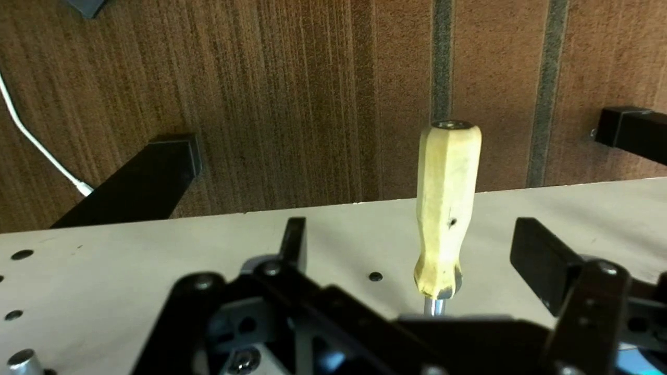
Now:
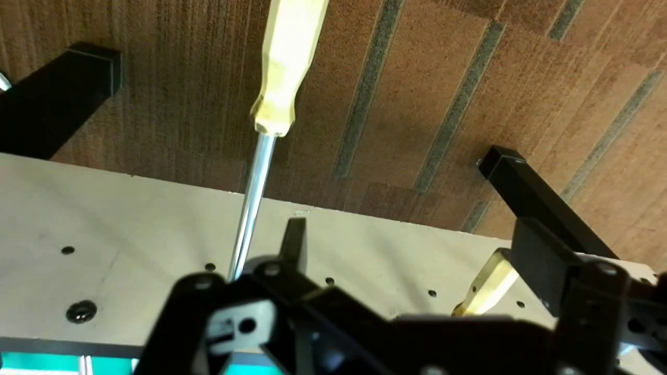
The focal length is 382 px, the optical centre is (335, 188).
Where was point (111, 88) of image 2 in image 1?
[194, 168]
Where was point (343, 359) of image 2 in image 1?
on the gripper
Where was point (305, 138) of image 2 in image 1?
[391, 165]
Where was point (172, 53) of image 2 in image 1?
[241, 118]
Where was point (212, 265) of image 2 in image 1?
[376, 273]
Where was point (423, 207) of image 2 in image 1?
hidden
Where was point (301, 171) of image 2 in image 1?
hidden
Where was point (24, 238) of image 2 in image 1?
[152, 294]
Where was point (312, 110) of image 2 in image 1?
[391, 132]
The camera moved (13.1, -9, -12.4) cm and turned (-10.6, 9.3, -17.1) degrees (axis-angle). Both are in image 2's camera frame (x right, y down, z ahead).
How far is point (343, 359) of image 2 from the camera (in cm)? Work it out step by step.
In image 1: it moves with the camera, so can't triangulate
Estimated depth ~ 8.3 cm
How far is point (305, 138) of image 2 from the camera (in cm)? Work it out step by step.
In image 1: (391, 165)
Lens distortion: small
Without the rotation = (391, 165) rotated by (10.6, -9.3, 17.1) degrees = (345, 103)
Parallax in x = 345 - 305 = 40 px
Pixels from centre = 345 - 335 = 10 px
Depth = (focal length * move right - pixels from centre * move ahead) / parallax = (382 * 13.1 - 10 * (-12.4)) / 40 = (5004.2 - (-124)) / 40 = 5128.2 / 40 = 128.2 cm
